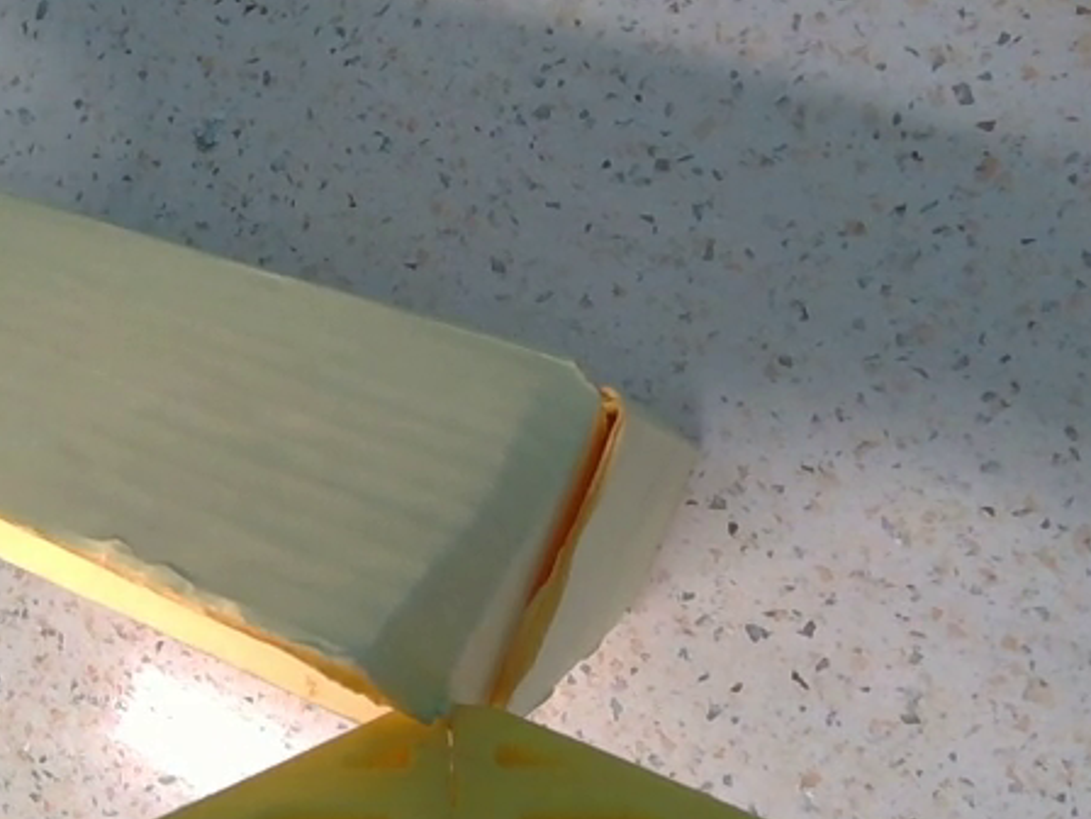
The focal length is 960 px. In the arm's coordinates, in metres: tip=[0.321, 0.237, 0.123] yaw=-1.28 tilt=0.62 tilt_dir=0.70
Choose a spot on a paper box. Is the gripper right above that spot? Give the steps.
Paper box: pixel (144, 442)
Spot straight below the gripper: (597, 619)
Error right in the image ≈ -0.032 m
Error up in the image ≈ 0.032 m
Image right, in the arm's axes = (cos(yaw), sin(yaw)) = (cos(-1.28), sin(-1.28)) = (0.287, -0.958)
Image up, in the arm's axes = (-sin(yaw), cos(yaw)) = (0.958, 0.287)
Move = error right · image right + error up · image up = -0.032 · (0.287, -0.958) + 0.032 · (0.958, 0.287) = (0.021, 0.040) m
New position = tip + move = (0.321, 0.237) + (0.021, 0.040) = (0.342, 0.277) m
Length of the move = √(0.021² + 0.040²) = 0.045 m
Lined up (within 0.02 m)? 0.045 ≥ 0.02, so no
